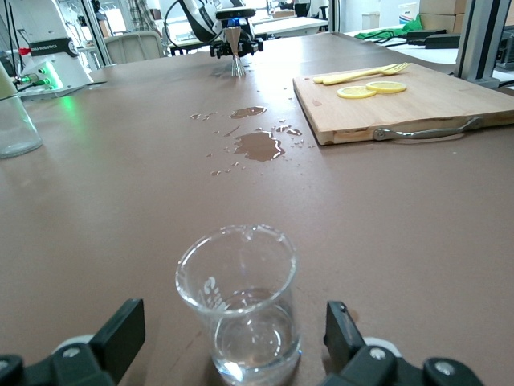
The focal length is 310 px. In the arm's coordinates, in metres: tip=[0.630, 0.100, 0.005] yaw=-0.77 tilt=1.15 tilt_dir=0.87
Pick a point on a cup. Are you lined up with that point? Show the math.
Cup: at (234, 277)
Spot straight below the gripper: (240, 316)
Gap right in the picture ≈ -0.003 m
Gap up in the picture ≈ 0.021 m
Picture right, in the arm's axes = (cos(yaw), sin(yaw)) = (cos(-0.77), sin(-0.77)) = (0.718, -0.696)
Picture up, in the arm's axes = (-sin(yaw), cos(yaw)) = (0.696, 0.718)
Move = gap right * picture right + gap up * picture up = -0.003 * (0.718, -0.696) + 0.021 * (0.696, 0.718) = (0.012, 0.017) m
New position = tip + move = (0.630, 0.100) + (0.012, 0.017) = (0.642, 0.117) m
Length of the move = sqrt(0.012^2 + 0.017^2) = 0.021 m
Lined up (within 0.02 m)? 0.021 >= 0.02, so no
